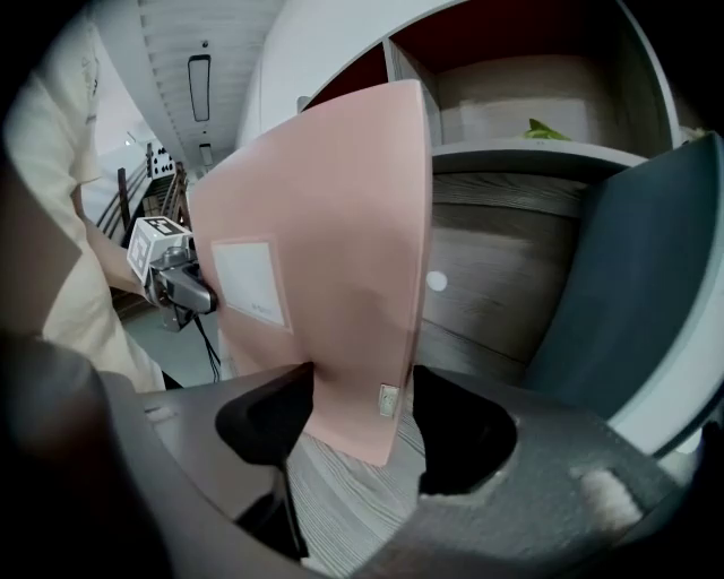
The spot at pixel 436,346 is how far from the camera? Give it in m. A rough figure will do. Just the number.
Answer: 0.40
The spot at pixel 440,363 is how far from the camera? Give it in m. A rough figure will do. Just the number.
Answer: 0.40
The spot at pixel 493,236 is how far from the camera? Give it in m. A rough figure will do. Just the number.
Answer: 0.24
